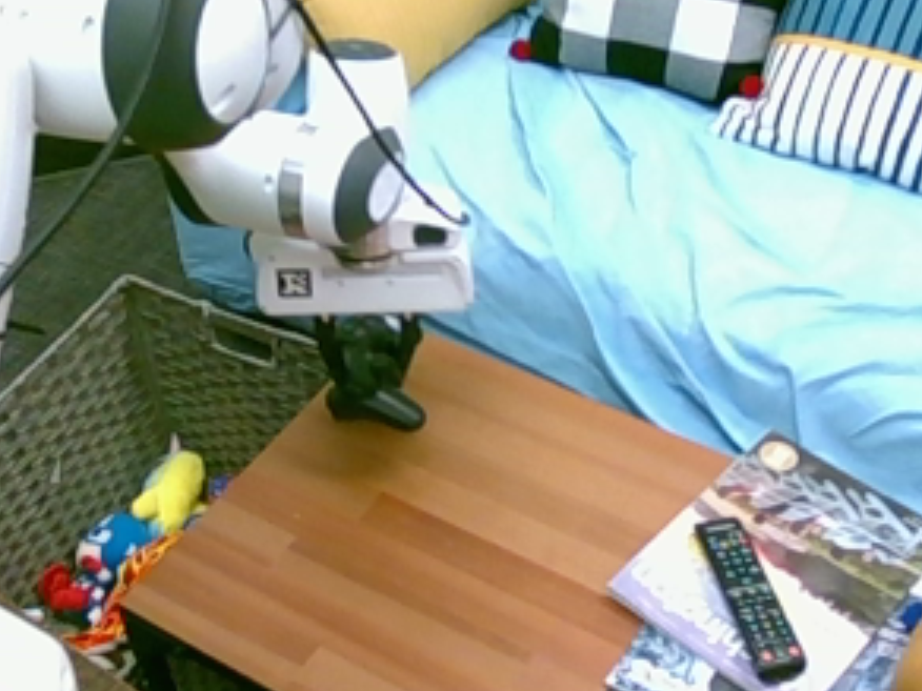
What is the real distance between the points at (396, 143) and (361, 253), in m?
0.130
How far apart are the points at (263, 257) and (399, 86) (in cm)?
20.7
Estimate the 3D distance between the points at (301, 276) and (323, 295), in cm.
2.7
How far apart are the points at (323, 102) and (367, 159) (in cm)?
6.5
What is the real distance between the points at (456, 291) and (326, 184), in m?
0.235
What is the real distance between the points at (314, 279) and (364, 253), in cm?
6.9
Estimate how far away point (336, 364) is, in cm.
124.4
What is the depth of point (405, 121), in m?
1.066
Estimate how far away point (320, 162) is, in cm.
98.3
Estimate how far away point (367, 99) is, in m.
1.014
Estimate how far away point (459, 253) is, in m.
1.151
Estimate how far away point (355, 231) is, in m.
1.003
